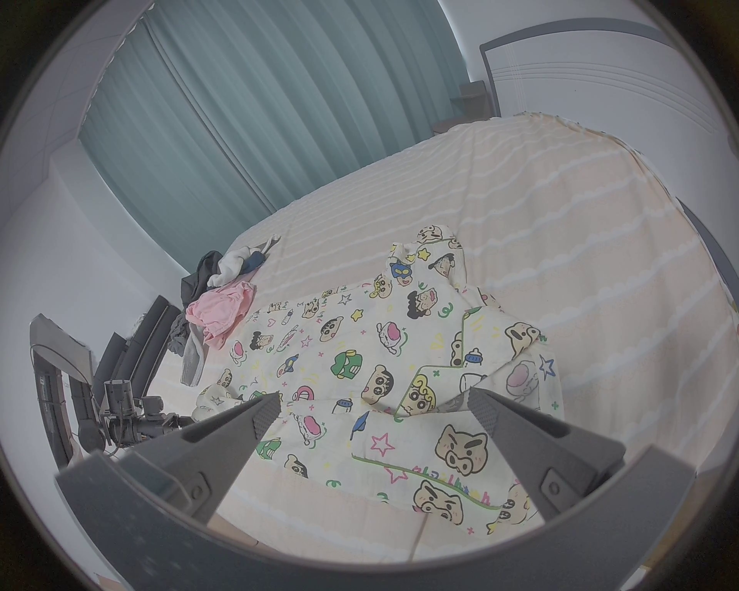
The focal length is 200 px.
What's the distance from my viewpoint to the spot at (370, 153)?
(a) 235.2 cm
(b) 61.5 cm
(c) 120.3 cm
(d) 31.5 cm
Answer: c
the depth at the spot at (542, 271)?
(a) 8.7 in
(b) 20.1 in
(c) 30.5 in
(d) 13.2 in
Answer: a
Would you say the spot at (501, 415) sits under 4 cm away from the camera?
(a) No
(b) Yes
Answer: a
